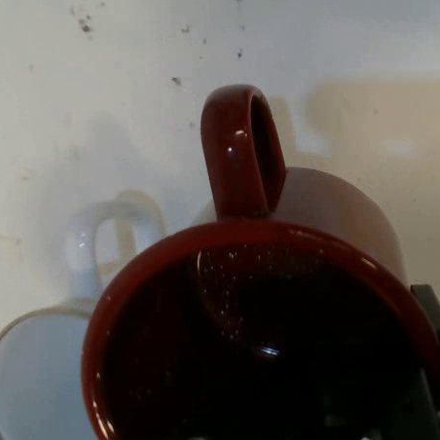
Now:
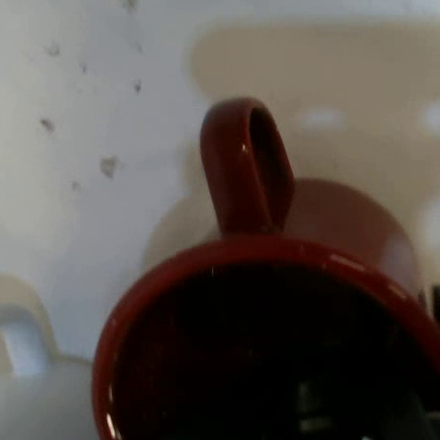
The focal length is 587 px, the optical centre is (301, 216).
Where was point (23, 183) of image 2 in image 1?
[156, 123]
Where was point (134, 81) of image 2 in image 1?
[237, 50]
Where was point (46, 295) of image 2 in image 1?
[164, 206]
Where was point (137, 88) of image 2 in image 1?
[239, 55]
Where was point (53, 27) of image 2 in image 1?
[186, 12]
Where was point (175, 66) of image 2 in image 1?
[266, 40]
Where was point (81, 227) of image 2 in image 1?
[192, 156]
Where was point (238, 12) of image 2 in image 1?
[311, 2]
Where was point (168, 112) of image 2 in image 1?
[259, 73]
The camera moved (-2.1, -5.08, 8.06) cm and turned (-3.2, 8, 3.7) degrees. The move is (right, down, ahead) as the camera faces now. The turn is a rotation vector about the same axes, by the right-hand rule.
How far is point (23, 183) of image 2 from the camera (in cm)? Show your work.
In image 1: (156, 123)
Lens distortion: small
Corrected for the turn = (156, 123) rotated by (3.2, -8, -3.7) degrees = (56, 97)
Shift in y = 97 - 183 = -86 px
Pixels from centre = 97 - 216 = -119 px
Depth = (focal length * move down - pixels from centre * move ahead) / shift = (587 * (-5.08) - (-119) * 8.06) / (-86) = (-2981.96 - (-959.14)) / (-86) = -2022.82 / (-86) = 23.5 cm
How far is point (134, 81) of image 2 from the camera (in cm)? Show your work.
In image 1: (237, 50)
Lens distortion: small
Corrected for the turn = (237, 50) rotated by (3.2, -8, -3.7) degrees = (138, 16)
Shift in y = 16 - 81 = -65 px
Pixels from centre = 16 - 216 = -200 px
Depth = (focal length * move down - pixels from centre * move ahead) / shift = (587 * (-5.08) - (-200) * 8.06) / (-65) = (-2981.96 - (-1612)) / (-65) = -1369.96 / (-65) = 21.1 cm
